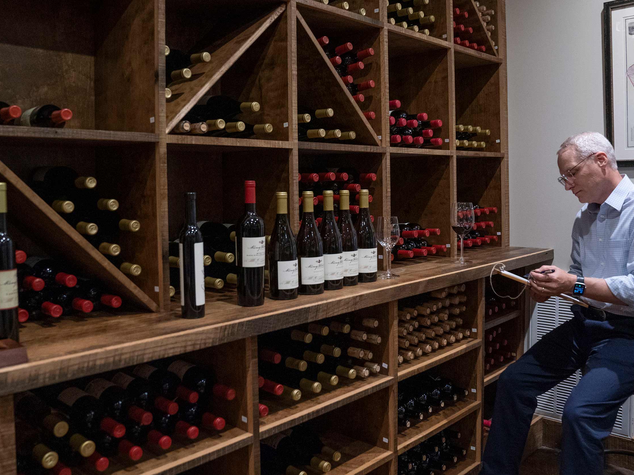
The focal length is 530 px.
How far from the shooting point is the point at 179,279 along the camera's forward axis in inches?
63.0

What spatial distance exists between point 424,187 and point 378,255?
2.22 feet

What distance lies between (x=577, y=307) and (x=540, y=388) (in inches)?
15.7

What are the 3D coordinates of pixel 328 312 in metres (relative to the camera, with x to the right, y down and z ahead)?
(0.04, 0.24, 1.74)

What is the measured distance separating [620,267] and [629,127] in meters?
0.98

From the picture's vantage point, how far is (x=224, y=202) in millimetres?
2256

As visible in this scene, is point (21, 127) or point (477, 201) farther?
point (477, 201)

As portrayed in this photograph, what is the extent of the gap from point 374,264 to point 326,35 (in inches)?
43.8

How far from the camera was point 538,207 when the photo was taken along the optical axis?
10.3 feet

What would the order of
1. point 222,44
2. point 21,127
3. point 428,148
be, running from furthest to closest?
point 428,148 > point 222,44 > point 21,127

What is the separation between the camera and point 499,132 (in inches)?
124

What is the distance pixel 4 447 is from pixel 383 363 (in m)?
1.31

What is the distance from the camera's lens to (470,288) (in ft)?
8.39

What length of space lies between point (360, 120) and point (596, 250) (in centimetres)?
121

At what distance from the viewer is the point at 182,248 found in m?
1.48

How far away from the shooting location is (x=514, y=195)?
3255 millimetres

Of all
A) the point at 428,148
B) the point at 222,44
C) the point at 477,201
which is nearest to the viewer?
the point at 222,44

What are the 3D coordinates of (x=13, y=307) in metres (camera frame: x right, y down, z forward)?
(-0.68, 0.16, 1.22)

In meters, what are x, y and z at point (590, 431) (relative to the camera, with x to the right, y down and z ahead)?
(1.01, 0.72, 1.95)

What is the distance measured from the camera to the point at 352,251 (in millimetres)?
2009

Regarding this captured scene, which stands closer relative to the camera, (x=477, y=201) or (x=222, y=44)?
(x=222, y=44)

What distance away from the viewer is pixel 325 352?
198cm

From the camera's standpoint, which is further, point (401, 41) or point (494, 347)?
point (494, 347)
